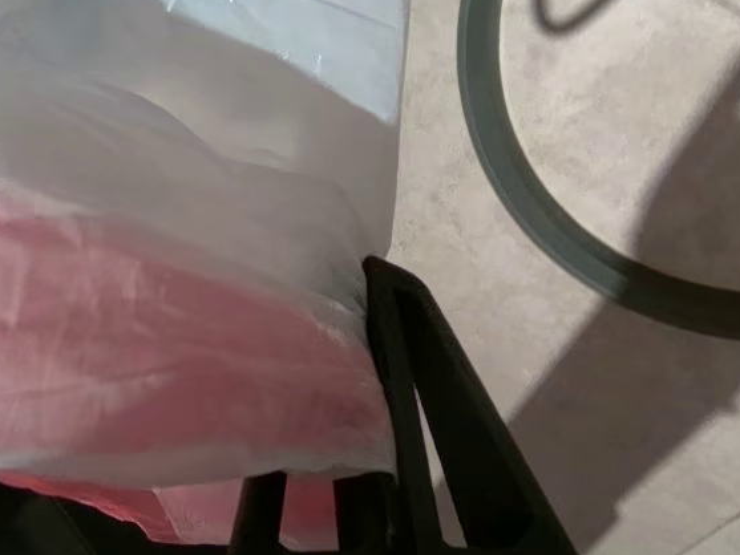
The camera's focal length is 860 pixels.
1. Along the viewing direction, how far away is point column 611, row 21? No need to be exact. Tell me briefly.
I'd say 367 millimeters.
2. Ranking point column 502, row 243 and point column 617, row 48 by distance from the camera, which comes out farther? Tell me briefly.
That's point column 502, row 243.
3. Could you estimate how far point column 646, row 275 is from the camera? No need to be exact. Tell me briefly.
Around 416 millimeters.
4. How far away does point column 529, row 124 sit from the point where this was shot? No need to be exact. Tell me briefly.
I'd estimate 403 millimeters.
5. how far apart point column 646, row 275 and point column 502, row 243
No need to be exact. Tell me briefly.
I get 71 millimeters.
6. Which one is less deep in the scene, point column 714, row 525 or point column 703, row 183? Tell me briefly.
I'd say point column 703, row 183.
7. Quick check: how far is point column 611, row 21 from point column 617, row 48? No need to be exact. Tell me briefly.
11 millimeters
